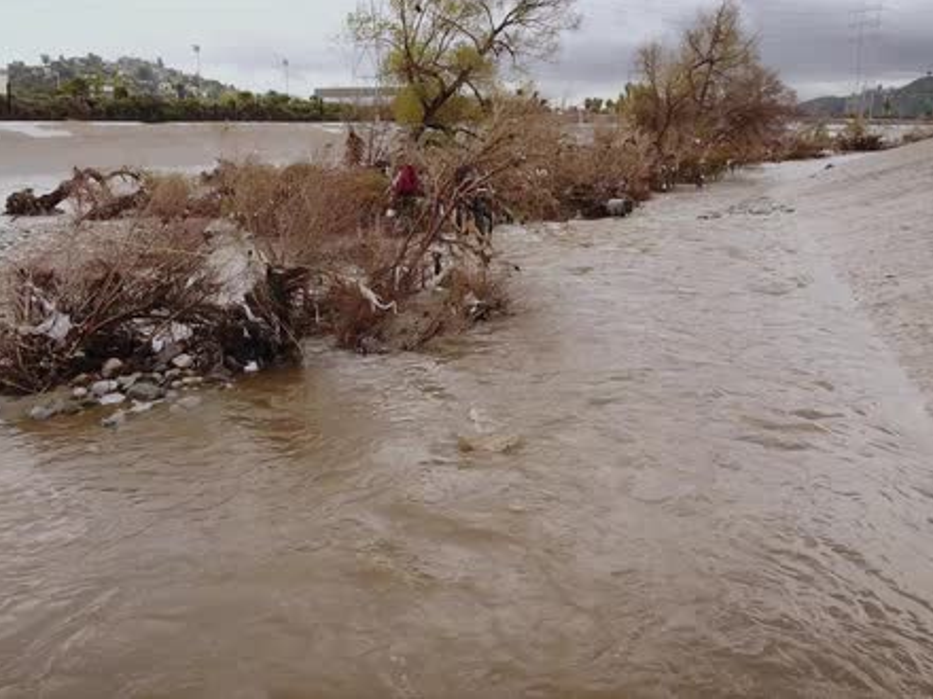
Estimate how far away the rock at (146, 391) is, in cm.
784.8
